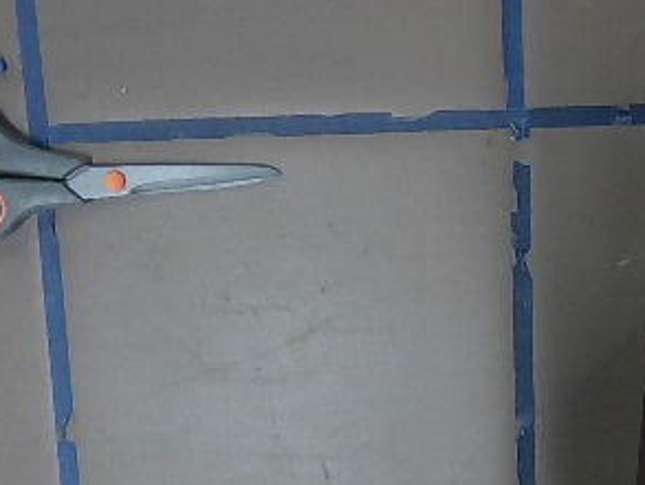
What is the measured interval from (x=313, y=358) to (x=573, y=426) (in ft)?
0.457

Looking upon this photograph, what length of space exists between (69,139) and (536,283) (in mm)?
246

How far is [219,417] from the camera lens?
0.540 m

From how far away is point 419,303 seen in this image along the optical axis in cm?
51.8

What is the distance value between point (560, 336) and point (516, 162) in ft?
0.301

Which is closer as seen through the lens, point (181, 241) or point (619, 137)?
point (619, 137)

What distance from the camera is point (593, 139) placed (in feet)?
1.628

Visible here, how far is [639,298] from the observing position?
1.648 feet

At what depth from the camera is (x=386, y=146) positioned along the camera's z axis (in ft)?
1.677

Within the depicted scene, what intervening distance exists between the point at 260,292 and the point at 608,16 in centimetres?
22.2

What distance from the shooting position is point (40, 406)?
1.813ft

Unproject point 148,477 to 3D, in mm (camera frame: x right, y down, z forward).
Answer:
(-91, 124, 549)

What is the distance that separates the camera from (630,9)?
19.15 inches

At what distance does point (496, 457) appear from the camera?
0.522 meters

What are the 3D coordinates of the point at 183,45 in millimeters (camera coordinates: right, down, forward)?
(-67, -97, 520)

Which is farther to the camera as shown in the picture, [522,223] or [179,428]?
[179,428]

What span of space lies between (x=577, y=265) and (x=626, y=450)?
0.101 m

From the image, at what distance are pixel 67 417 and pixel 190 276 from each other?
0.331 ft

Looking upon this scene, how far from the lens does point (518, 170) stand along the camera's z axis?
0.503 m

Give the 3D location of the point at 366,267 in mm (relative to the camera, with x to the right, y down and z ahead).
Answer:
(23, 13, 520)

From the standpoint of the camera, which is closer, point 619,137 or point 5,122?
point 619,137
